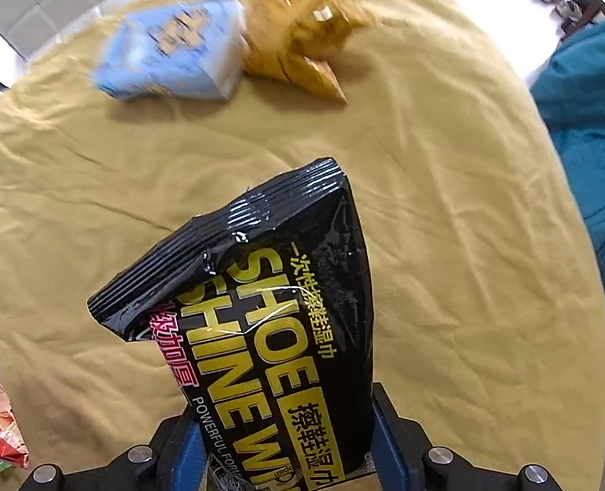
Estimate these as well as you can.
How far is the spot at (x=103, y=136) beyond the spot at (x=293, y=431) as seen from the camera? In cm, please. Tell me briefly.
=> That's about 10.5 cm.
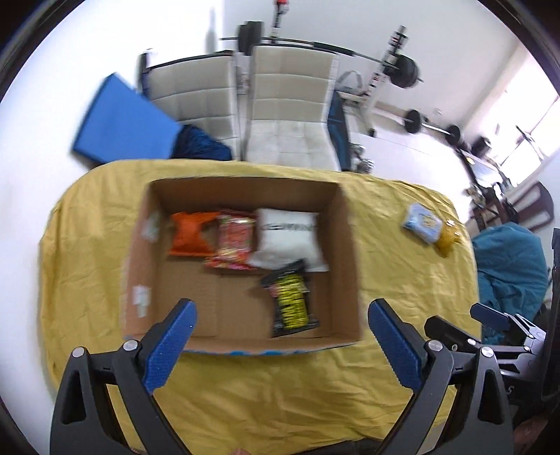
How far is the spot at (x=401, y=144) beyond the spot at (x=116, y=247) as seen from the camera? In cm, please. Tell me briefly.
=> That's about 137.1 cm.
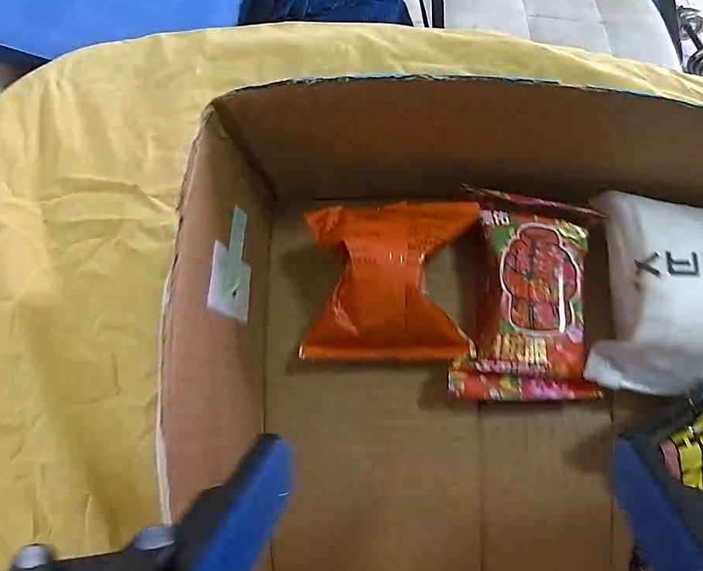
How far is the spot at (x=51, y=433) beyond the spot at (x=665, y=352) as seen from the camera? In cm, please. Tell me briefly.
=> That's about 7.7 cm.
